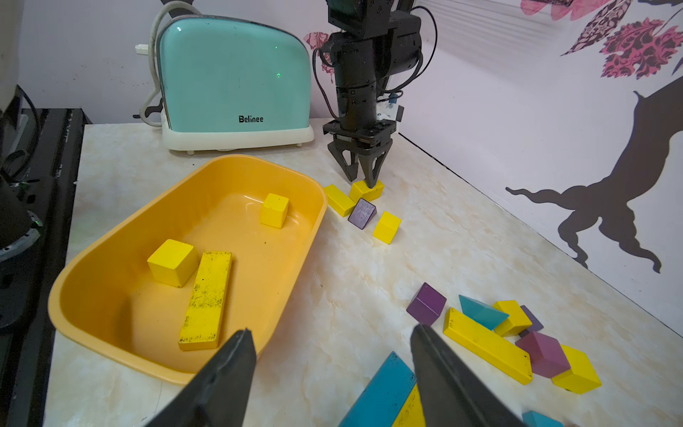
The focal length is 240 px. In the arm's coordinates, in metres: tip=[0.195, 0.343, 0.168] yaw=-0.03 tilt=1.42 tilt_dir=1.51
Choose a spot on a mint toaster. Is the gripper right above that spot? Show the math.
Mint toaster: at (237, 77)
Spot straight below the gripper: below the picture
Offset right in the picture ~ -0.159 m
Offset up in the picture ~ 0.377 m
Picture right, in the arm's axes = (cos(yaw), sin(yaw)) = (cos(-0.03), sin(-0.03)) = (1.000, -0.030)
Picture up, in the arm's axes = (-sin(yaw), cos(yaw)) = (0.030, 1.000)
Move = offset right * picture right + offset up * picture up = -0.159 * (1.000, -0.030) + 0.377 * (0.030, 1.000) = (-0.148, 0.382) m
New position = tip + move = (0.195, 0.343) + (-0.148, 0.382) = (0.047, 0.725) m
Length of the move = sqrt((-0.148)**2 + 0.382**2) = 0.410 m
Lined up (within 0.02 m)? 0.410 >= 0.02, so no
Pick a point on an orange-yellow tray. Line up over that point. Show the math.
Orange-yellow tray: at (142, 231)
Spot straight below the gripper: below the picture
Offset right in the picture ~ -0.170 m
Offset up in the picture ~ 0.126 m
Picture right, in the arm's axes = (cos(yaw), sin(yaw)) = (cos(-0.03), sin(-0.03)) = (1.000, -0.030)
Picture up, in the arm's axes = (-sin(yaw), cos(yaw)) = (0.030, 1.000)
Move = offset right * picture right + offset up * picture up = -0.170 * (1.000, -0.030) + 0.126 * (0.030, 1.000) = (-0.166, 0.131) m
New position = tip + move = (0.195, 0.343) + (-0.166, 0.131) = (0.029, 0.474) m
Length of the move = sqrt((-0.166)**2 + 0.131**2) = 0.211 m
Lined up before the move (within 0.02 m)? 0.211 >= 0.02, so no
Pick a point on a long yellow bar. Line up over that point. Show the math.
Long yellow bar: at (488, 346)
Spot straight below the gripper: below the picture
Offset right in the picture ~ 0.206 m
Offset up in the picture ~ 0.084 m
Picture right, in the arm's axes = (cos(yaw), sin(yaw)) = (cos(-0.03), sin(-0.03)) = (1.000, -0.030)
Picture up, in the arm's axes = (-sin(yaw), cos(yaw)) = (0.030, 1.000)
Move = offset right * picture right + offset up * picture up = 0.206 * (1.000, -0.030) + 0.084 * (0.030, 1.000) = (0.209, 0.078) m
New position = tip + move = (0.195, 0.343) + (0.209, 0.078) = (0.404, 0.421) m
Length of the move = sqrt(0.209**2 + 0.078**2) = 0.223 m
Lined up before the move (within 0.02 m)? 0.223 >= 0.02, so no
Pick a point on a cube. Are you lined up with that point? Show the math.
Cube: at (274, 210)
Spot straight below the gripper: below the picture
Offset right in the picture ~ -0.057 m
Offset up in the picture ~ 0.206 m
Picture right, in the arm's axes = (cos(yaw), sin(yaw)) = (cos(-0.03), sin(-0.03)) = (1.000, -0.030)
Picture up, in the arm's axes = (-sin(yaw), cos(yaw)) = (0.030, 1.000)
Move = offset right * picture right + offset up * picture up = -0.057 * (1.000, -0.030) + 0.206 * (0.030, 1.000) = (-0.051, 0.208) m
New position = tip + move = (0.195, 0.343) + (-0.051, 0.208) = (0.144, 0.551) m
Length of the move = sqrt((-0.051)**2 + 0.208**2) = 0.214 m
Lined up (within 0.02 m)? 0.214 >= 0.02, so no
